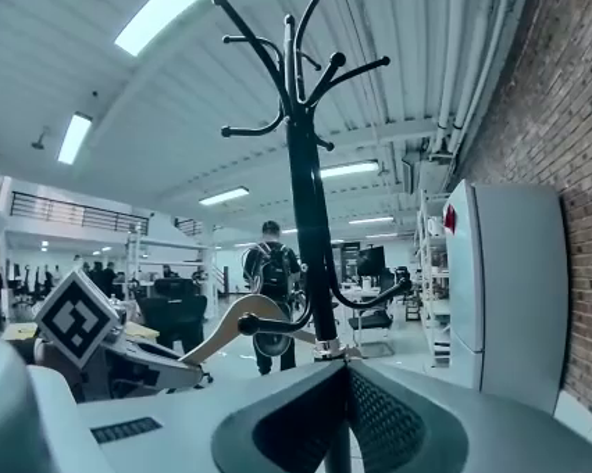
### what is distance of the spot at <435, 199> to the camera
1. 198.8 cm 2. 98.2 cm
1

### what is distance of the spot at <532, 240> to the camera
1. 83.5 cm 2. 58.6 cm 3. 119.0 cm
2

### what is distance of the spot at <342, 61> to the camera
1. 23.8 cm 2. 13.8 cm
1

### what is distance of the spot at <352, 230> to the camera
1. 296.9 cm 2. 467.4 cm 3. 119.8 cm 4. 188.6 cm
2

